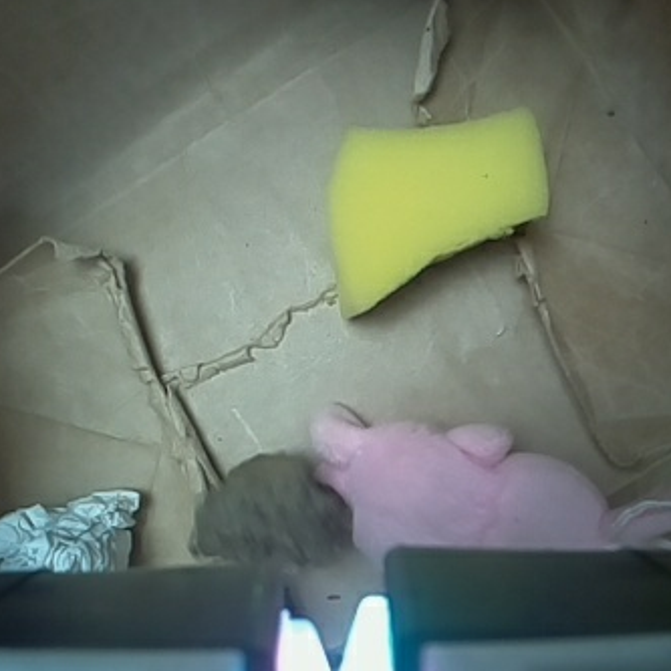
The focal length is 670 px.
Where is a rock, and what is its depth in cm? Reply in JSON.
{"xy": [271, 508], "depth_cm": 17.3}
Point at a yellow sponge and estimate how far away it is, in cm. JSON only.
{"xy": [436, 198], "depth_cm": 15.7}
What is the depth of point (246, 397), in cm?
19.7
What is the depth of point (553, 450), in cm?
18.8
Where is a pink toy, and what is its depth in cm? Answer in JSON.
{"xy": [504, 496], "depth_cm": 16.0}
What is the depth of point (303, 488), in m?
0.17
